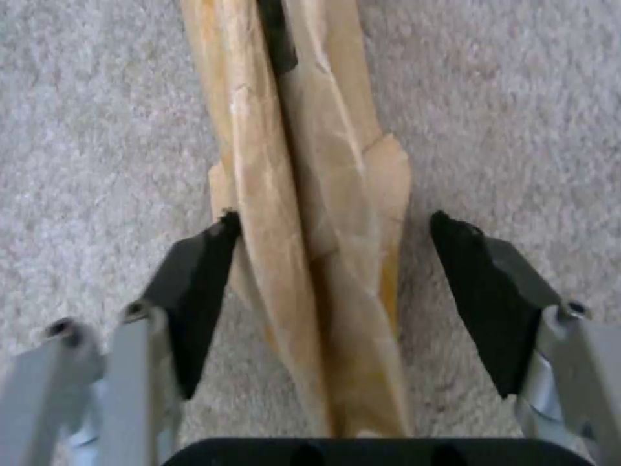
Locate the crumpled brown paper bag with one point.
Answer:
[305, 195]

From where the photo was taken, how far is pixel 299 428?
13.1 cm

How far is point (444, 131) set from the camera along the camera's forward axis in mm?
121

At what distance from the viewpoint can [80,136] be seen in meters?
0.14

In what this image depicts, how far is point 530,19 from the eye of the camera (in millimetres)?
116

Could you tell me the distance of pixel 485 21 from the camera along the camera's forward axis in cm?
11.8

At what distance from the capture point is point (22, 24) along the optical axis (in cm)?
14.4

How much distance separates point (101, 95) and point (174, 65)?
3.6cm

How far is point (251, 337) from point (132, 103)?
9.3 centimetres

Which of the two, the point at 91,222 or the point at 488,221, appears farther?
the point at 91,222

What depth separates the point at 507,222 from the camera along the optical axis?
0.12 meters

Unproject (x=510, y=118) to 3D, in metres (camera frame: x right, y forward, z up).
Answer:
(0.074, 0.117, 0.033)

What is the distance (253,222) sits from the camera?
0.10 meters

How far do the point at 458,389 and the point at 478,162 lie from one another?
2.60 inches

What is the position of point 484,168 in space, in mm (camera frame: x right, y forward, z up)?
(66, 119, 19)

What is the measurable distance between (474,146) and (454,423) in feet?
0.27

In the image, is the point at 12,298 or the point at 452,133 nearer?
the point at 452,133
